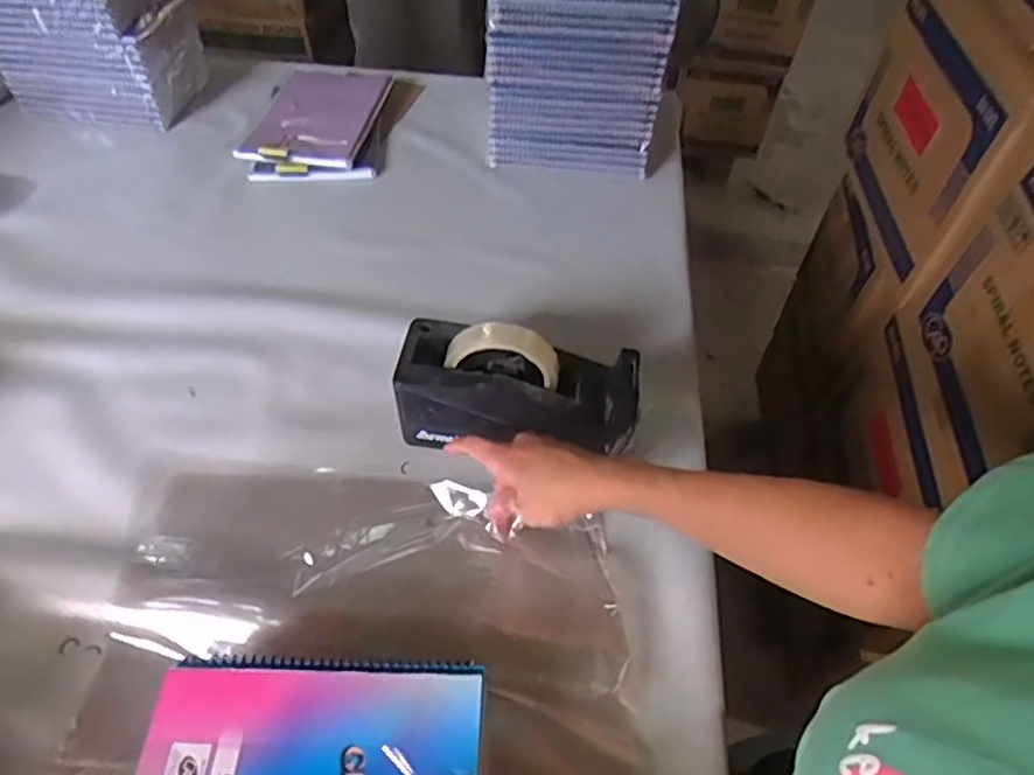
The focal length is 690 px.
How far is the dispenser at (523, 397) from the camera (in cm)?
57.6
